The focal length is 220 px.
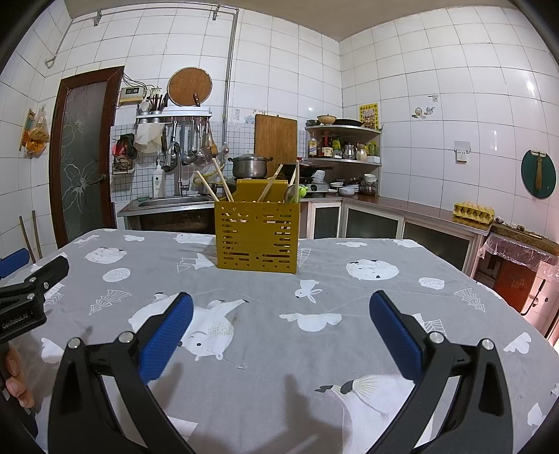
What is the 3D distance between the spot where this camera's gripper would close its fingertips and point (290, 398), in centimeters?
11.3

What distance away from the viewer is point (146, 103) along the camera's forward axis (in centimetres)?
117.6

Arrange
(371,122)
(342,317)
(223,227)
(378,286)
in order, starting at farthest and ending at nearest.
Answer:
(371,122)
(223,227)
(378,286)
(342,317)

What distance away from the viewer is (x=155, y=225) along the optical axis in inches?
42.59

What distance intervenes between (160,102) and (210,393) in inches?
69.51

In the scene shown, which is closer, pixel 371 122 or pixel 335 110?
pixel 371 122

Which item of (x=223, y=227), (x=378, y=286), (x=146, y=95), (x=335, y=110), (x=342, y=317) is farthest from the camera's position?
(x=335, y=110)

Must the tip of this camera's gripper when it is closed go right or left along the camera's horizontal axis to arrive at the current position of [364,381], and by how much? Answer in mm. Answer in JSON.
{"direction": "right", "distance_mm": 80}

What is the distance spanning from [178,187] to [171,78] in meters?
0.92

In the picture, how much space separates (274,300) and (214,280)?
11.7 centimetres

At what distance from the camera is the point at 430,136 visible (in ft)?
4.42

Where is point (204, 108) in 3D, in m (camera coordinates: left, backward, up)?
(0.601, -1.438, 0.962)

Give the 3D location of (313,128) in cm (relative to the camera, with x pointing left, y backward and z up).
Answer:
(-32.4, -192.4, 98.2)

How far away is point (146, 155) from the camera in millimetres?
1337

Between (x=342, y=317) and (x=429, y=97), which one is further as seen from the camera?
(x=429, y=97)

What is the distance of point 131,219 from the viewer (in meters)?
0.96

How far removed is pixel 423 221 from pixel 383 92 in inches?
57.13

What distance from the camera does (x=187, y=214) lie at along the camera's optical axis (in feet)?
3.80

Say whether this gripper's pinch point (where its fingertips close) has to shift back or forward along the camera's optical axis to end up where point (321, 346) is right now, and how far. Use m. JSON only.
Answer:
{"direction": "forward", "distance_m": 0.081}

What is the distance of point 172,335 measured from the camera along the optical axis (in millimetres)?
78

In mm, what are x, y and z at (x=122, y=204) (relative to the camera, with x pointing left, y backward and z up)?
(1221, -1328, 189)

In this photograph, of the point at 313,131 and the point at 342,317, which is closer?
the point at 342,317

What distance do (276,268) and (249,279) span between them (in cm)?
6.0

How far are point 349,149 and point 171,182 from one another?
5.139 ft

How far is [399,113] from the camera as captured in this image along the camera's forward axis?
1545 millimetres

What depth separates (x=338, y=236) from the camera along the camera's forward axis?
5.548ft

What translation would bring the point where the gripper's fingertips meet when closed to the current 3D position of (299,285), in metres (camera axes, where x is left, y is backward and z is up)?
(-0.031, -0.214, -0.056)
